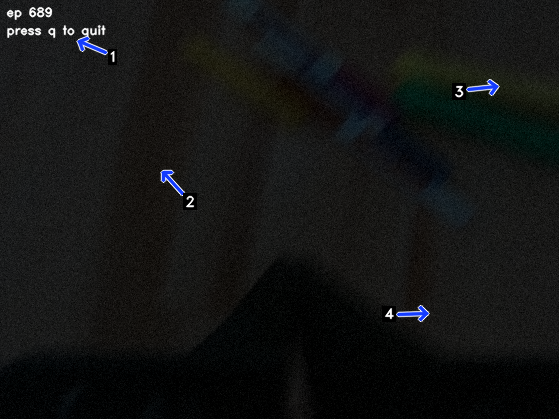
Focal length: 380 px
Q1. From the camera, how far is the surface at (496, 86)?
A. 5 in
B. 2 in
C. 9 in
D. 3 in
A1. C. 9 in

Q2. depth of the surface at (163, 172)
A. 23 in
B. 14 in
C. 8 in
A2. C. 8 in

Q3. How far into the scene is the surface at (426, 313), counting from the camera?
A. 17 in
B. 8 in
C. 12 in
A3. B. 8 in

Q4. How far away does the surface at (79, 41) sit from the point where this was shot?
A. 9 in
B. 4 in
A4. A. 9 in

